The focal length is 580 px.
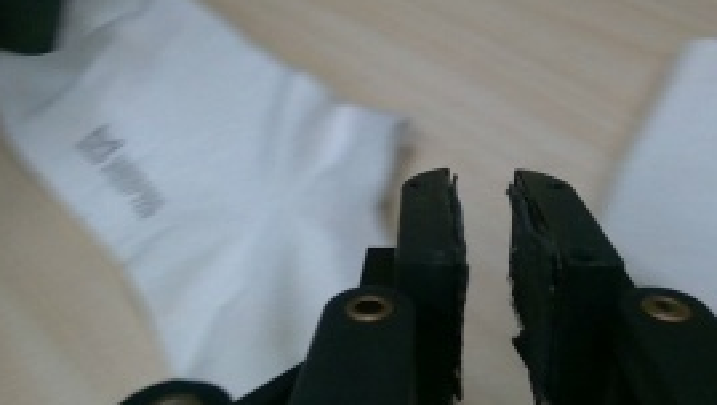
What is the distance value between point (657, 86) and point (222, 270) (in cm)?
14.1

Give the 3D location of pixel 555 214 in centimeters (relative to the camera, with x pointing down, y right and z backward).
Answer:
(0.2, 3.0, -8.5)

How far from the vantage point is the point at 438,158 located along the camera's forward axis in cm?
17.4

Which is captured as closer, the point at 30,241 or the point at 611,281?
the point at 611,281

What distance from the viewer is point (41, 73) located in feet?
0.754

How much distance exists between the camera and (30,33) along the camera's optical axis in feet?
0.603

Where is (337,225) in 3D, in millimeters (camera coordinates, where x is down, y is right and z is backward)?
(6, -5, -169)

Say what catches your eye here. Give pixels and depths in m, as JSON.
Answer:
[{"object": "white ankle sock", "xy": [174, 182], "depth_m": 0.190}]

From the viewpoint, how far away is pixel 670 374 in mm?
56

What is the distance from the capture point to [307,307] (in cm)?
16.0

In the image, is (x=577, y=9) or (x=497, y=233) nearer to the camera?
(x=497, y=233)

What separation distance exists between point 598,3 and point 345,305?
0.164 meters

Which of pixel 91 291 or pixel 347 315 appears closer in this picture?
pixel 347 315

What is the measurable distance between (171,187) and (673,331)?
159mm

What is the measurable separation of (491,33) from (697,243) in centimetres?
10.0

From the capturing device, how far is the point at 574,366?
7.5 cm

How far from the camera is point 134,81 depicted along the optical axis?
214 millimetres

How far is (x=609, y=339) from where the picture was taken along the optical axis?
72 mm
